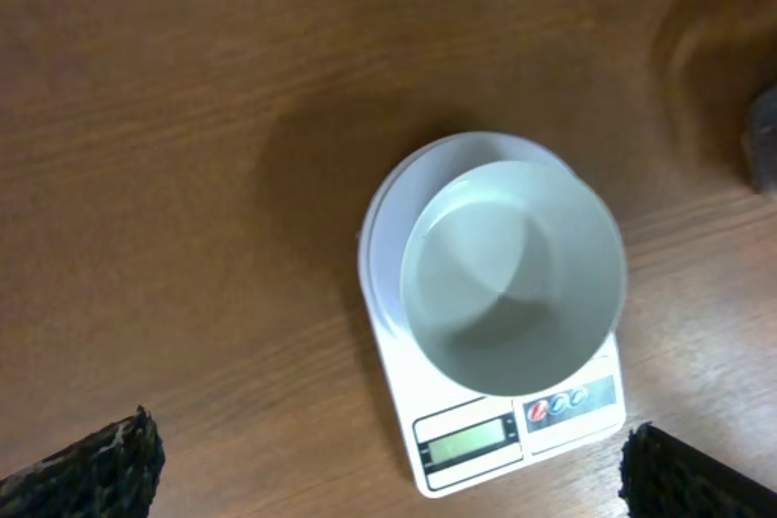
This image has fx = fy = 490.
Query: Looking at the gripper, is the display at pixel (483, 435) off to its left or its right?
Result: right
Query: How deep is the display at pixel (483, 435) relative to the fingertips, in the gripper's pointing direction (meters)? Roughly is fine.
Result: roughly 0.17 meters
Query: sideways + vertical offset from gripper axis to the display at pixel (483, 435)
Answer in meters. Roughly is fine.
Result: right 0.05 meters, then down 0.16 meters
